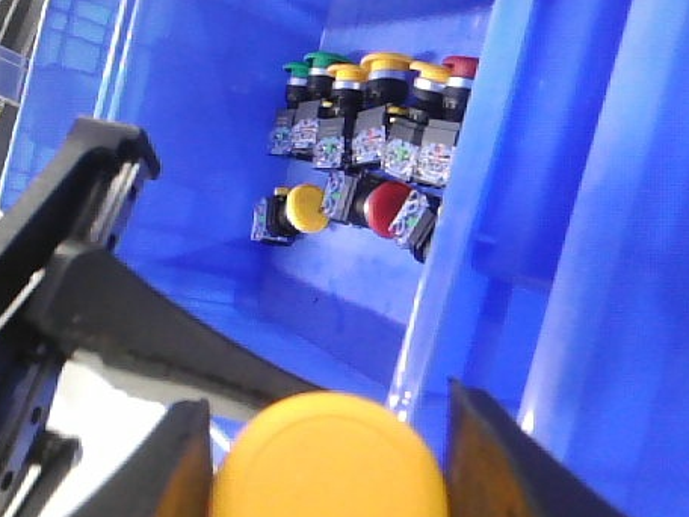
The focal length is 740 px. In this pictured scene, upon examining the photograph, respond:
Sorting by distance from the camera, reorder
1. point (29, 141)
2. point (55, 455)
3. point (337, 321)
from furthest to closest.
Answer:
point (29, 141), point (337, 321), point (55, 455)

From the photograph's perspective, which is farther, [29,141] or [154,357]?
[29,141]

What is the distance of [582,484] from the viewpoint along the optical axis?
0.087 metres

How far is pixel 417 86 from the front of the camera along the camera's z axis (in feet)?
1.553

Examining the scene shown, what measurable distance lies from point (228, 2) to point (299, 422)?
552mm

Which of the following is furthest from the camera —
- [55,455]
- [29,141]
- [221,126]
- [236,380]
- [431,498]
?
[29,141]

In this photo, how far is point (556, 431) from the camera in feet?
0.534

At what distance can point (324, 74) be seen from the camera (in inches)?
22.88

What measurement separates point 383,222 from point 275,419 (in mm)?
382

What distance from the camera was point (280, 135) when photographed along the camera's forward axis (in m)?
0.630

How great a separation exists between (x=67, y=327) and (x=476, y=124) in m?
0.125

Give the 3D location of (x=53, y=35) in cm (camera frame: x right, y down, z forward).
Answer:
(-39.0, -29.9, 98.5)

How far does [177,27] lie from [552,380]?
1.633ft

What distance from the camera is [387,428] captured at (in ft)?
0.361

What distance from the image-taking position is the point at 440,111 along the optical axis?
18.17 inches

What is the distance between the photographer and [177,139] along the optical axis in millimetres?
596

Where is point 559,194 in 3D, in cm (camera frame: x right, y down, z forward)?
(6.2, -1.8, 21.4)

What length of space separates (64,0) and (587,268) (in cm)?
99.2

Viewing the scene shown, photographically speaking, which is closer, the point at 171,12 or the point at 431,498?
the point at 431,498

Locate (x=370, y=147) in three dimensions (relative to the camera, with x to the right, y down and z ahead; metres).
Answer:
(0.018, -0.077, 0.513)

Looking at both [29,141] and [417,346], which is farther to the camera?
[29,141]

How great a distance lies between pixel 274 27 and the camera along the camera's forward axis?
626 mm
